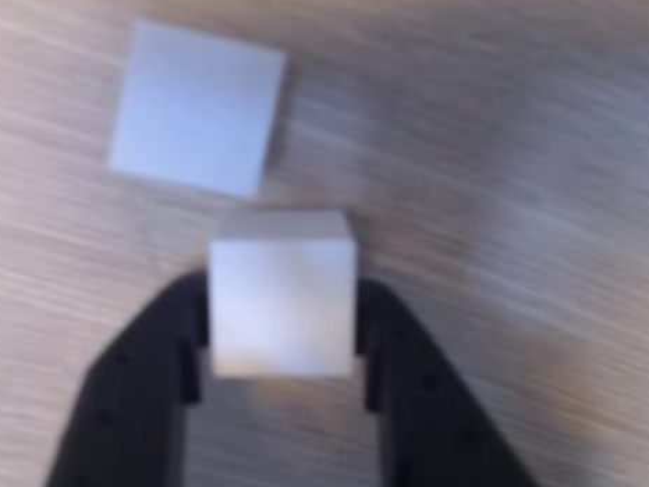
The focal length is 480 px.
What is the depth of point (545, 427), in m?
0.138
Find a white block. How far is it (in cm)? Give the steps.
Location: (282, 266)
Endpoints: (209, 294), (354, 294)
Apparent size = 354 − 209 = 145 px
True size ≈ 3.3 cm
Depth = focal length × true size / apparent size = 480 × 3.3 / 145 = 10.9 cm
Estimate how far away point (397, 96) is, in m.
0.123
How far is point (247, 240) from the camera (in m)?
0.108
